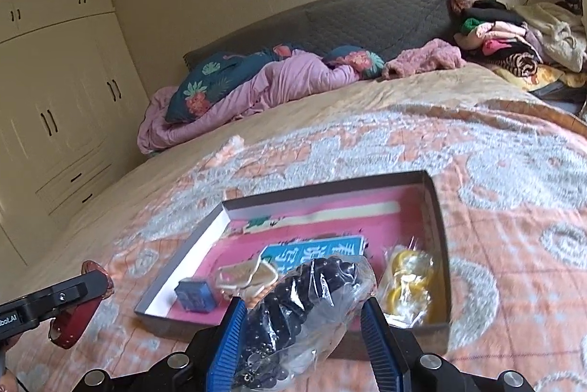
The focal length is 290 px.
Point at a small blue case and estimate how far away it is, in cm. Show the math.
Position in the image: (194, 296)
Opposite edges: (187, 277), (203, 313)
Size in the image = √((203 - 187)² + (313 - 277)²) = 39 px
Real size ≈ 4.1 cm
Distance from the camera = focal length × real size / size in the image = 290 × 4.1 / 39 = 30.5 cm
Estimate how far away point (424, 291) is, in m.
0.202
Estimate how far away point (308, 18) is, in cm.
166.0
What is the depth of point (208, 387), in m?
0.067
